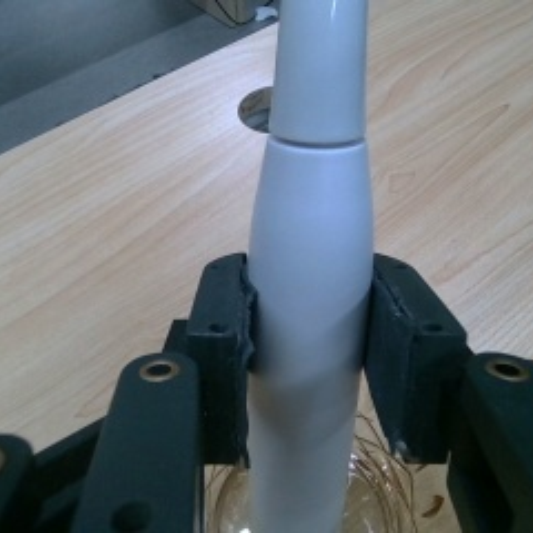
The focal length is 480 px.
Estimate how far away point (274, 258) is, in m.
0.088
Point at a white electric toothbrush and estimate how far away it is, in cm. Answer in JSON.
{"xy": [312, 216], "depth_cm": 8.4}
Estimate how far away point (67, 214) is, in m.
0.278
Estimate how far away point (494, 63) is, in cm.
33.3
